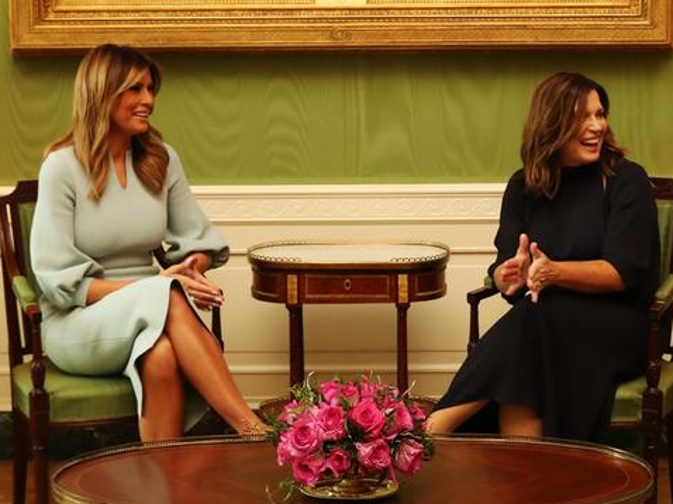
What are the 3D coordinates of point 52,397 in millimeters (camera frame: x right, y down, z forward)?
(-864, 444, 4439)

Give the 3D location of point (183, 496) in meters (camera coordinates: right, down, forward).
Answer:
(-0.33, 0.52, 3.11)

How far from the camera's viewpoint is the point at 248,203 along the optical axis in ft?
18.2

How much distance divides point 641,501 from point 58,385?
206cm

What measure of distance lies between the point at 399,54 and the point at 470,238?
750 mm

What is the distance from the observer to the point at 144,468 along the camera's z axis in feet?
11.1

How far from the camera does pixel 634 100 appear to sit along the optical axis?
550cm

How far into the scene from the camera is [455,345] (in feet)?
18.3

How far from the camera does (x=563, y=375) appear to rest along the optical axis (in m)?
4.33

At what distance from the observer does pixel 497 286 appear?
14.7 ft

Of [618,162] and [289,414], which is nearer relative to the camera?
[289,414]

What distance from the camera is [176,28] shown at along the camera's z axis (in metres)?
5.46

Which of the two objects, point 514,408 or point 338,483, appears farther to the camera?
point 514,408

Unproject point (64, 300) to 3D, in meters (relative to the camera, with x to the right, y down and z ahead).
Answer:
(-0.86, 0.15, 4.60)

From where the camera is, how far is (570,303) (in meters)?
4.38

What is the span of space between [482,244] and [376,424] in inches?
102

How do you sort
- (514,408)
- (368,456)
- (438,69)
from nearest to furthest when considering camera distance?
(368,456), (514,408), (438,69)

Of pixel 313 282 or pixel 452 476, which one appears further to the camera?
pixel 313 282

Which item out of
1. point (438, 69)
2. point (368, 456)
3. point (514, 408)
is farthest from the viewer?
point (438, 69)

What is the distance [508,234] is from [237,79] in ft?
4.82

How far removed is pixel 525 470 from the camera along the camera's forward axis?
3328mm

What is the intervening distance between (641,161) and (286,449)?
113 inches

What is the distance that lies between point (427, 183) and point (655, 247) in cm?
126
